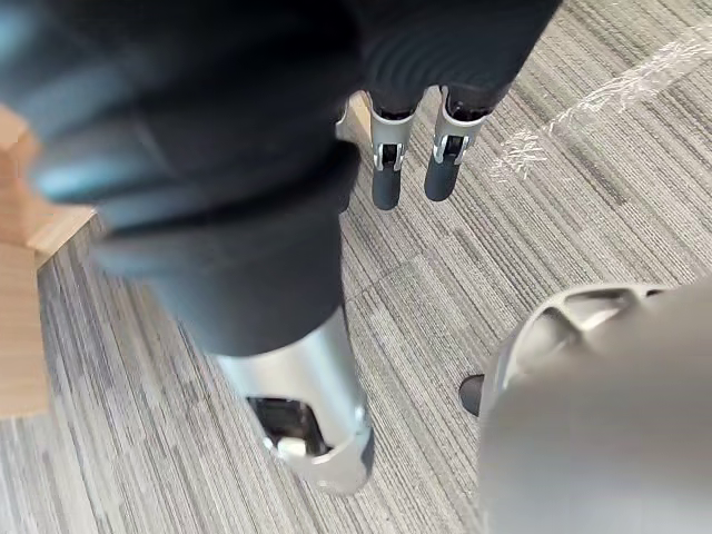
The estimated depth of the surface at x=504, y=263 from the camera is 55.5 centimetres.
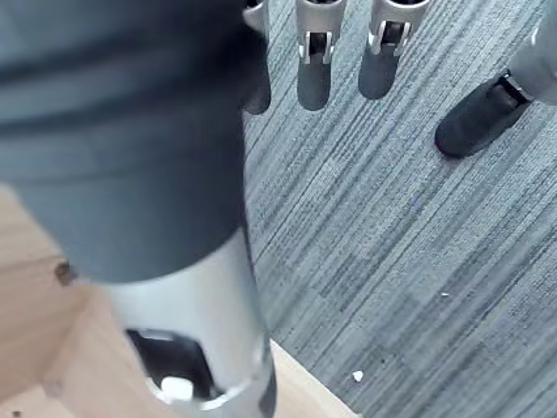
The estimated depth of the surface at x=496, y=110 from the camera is 51.2 centimetres.
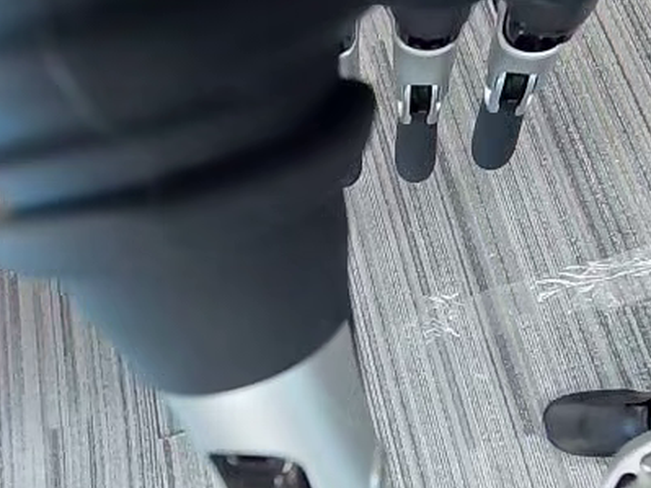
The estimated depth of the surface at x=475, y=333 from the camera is 57.9 centimetres.
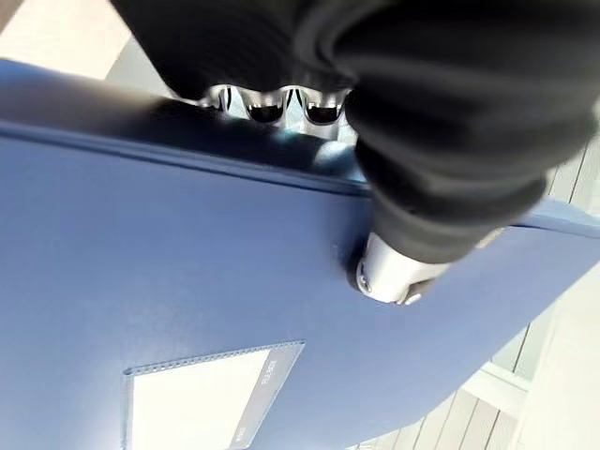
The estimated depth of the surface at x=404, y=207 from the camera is 6.6 centimetres.
